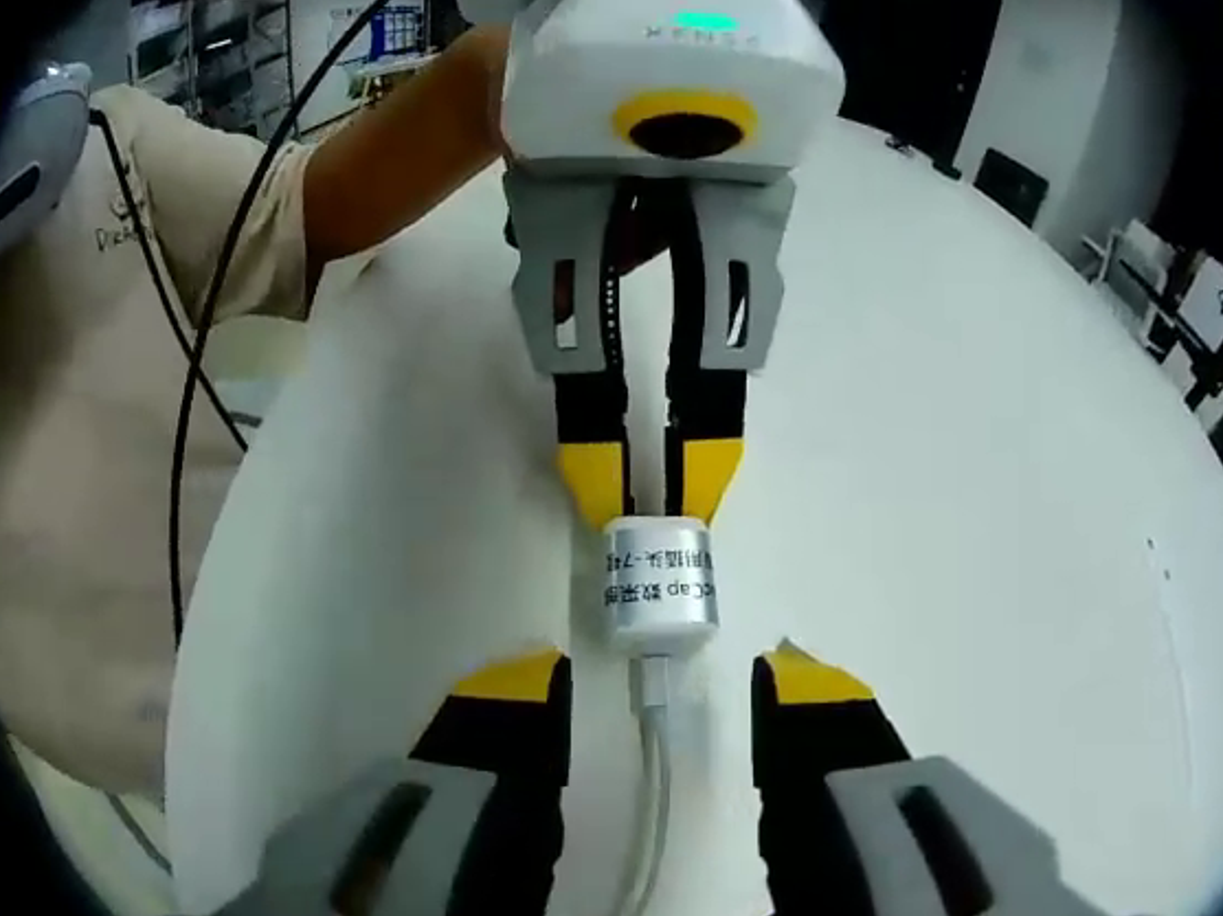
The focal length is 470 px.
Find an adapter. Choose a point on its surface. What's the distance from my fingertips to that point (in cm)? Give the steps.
Where the fingertips would meet: pixel (697, 619), depth ~ 12.8 cm
Adapter: pixel (659, 581), depth ~ 12.9 cm
Ahead = object depth - fingertip depth = 12.9 - 12.8 = 0.1 cm
Right of the fingertips ~ -1.1 cm
Down from the fingertips ~ -1.2 cm
Total distance = sqrt(ahead**2 + right**2 + down**2) = sqrt(0.1**2 + (-1.1)**2 + (-1.2)**2) = 1.6 cm
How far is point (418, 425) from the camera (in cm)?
20.2
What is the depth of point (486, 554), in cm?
16.6
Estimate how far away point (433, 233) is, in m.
0.330
